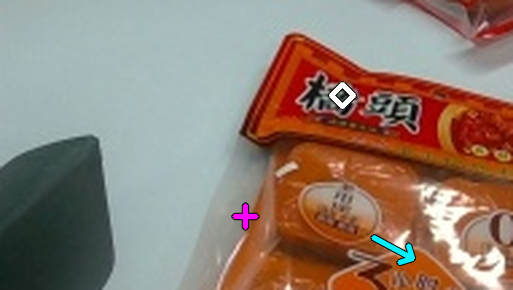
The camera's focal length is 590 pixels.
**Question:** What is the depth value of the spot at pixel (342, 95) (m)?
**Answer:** 0.319 metres.

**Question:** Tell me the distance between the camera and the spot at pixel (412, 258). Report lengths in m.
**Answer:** 0.219 metres.

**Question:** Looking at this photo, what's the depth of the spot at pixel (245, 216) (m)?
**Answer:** 0.263 metres.

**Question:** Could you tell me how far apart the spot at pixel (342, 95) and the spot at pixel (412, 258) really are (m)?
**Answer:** 0.124 metres.

